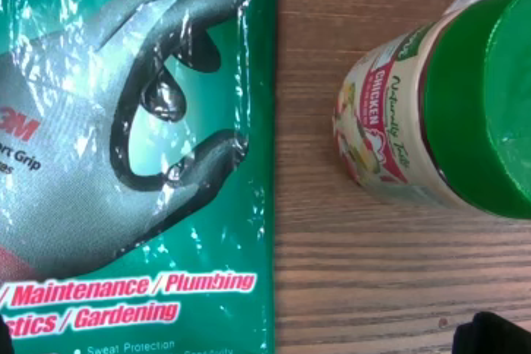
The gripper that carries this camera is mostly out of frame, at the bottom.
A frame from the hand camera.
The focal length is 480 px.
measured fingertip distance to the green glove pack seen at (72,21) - 0.12 m
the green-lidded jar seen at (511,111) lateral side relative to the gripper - Right
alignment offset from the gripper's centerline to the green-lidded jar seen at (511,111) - 0.07 m right; 0.03 m up
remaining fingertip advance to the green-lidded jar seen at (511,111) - 0.04 m
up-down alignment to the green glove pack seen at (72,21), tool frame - 0.05 m up
